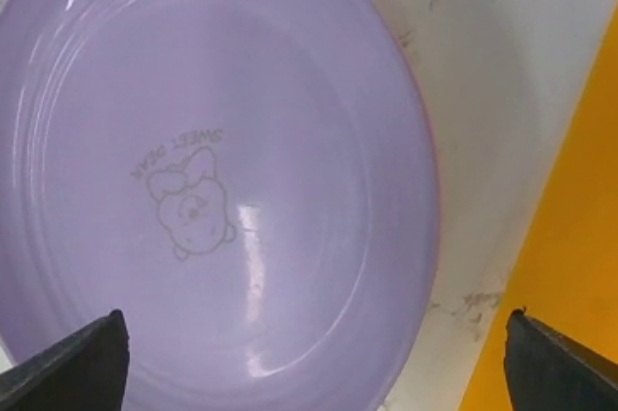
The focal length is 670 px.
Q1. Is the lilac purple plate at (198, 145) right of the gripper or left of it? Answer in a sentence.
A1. To grasp the lilac purple plate at (198, 145), the jaws have to slide left.

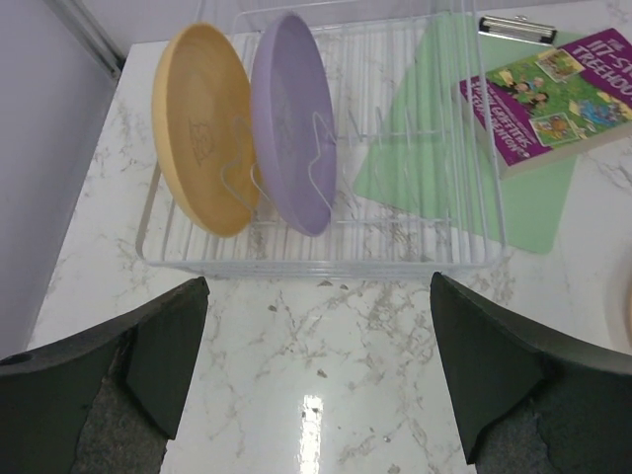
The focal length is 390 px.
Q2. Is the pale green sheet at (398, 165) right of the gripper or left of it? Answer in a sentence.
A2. To grasp the pale green sheet at (398, 165), the jaws have to slide right.

